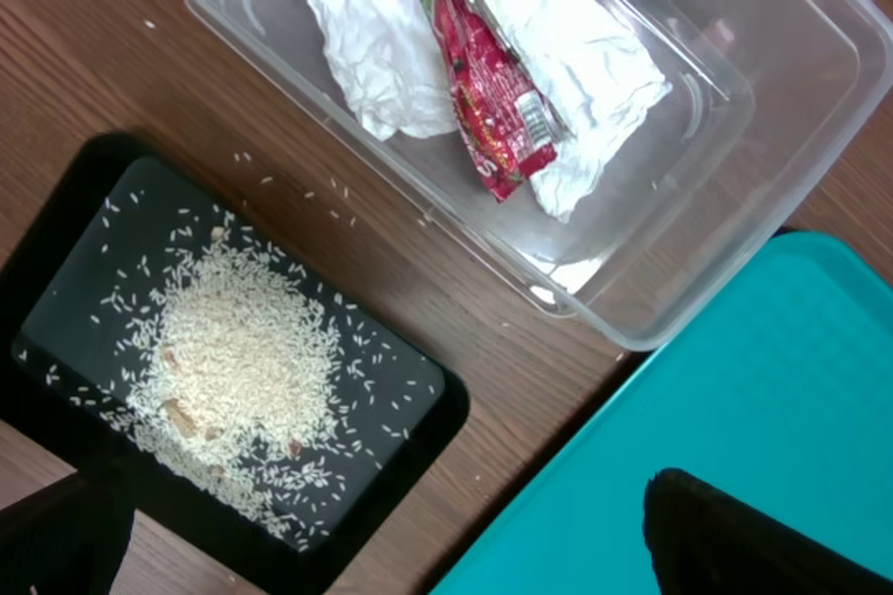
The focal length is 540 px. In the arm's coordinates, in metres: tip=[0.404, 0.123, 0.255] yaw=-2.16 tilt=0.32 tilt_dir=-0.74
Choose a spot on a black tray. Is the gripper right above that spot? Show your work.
Black tray: pixel (53, 281)
Spot straight below the gripper: (370, 295)
Offset right in the image ~ -0.205 m
Offset up in the image ~ 0.008 m
Image right, in the arm's axes = (cos(yaw), sin(yaw)) = (cos(-2.16), sin(-2.16)) = (-0.556, -0.831)
Image up, in the arm's axes = (-sin(yaw), cos(yaw)) = (0.831, -0.556)
Move = offset right * image right + offset up * image up = -0.205 * (-0.556, -0.831) + 0.008 * (0.831, -0.556) = (0.121, 0.166) m
New position = tip + move = (0.404, 0.123) + (0.121, 0.166) = (0.525, 0.289) m
Distance to move = sqrt(0.121**2 + 0.166**2) = 0.205 m
Lined up (within 0.02 m)? 0.205 >= 0.02, so no
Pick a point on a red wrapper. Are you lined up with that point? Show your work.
Red wrapper: pixel (506, 118)
Spot straight below the gripper: (370, 295)
Offset right in the image ~ 0.079 m
Offset up in the image ~ 0.110 m
Image right, in the arm's axes = (cos(yaw), sin(yaw)) = (cos(-2.16), sin(-2.16)) = (-0.556, -0.831)
Image up, in the arm's axes = (-sin(yaw), cos(yaw)) = (0.831, -0.556)
Move = offset right * image right + offset up * image up = 0.079 * (-0.556, -0.831) + 0.110 * (0.831, -0.556) = (0.047, -0.127) m
New position = tip + move = (0.404, 0.123) + (0.047, -0.127) = (0.451, -0.004) m
Distance to move = sqrt(0.047**2 + (-0.127)**2) = 0.135 m
Lined up (within 0.02 m)? 0.135 >= 0.02, so no
